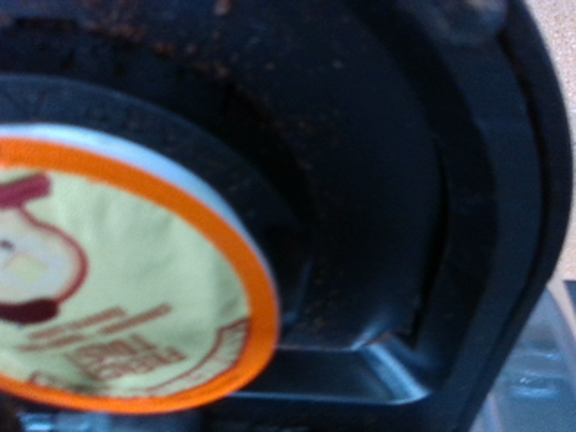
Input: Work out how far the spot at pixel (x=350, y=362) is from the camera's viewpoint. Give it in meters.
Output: Somewhere near 0.10 meters.
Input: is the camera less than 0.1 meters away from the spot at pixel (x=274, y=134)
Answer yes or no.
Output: yes
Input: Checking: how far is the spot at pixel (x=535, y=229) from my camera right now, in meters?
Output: The spot at pixel (x=535, y=229) sits about 0.06 meters away.
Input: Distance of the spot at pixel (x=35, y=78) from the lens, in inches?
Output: The camera is 2 inches from the spot at pixel (x=35, y=78).
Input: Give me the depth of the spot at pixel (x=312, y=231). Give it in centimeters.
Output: Somewhere near 8 centimeters.
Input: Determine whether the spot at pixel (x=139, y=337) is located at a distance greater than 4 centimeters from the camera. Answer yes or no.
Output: yes
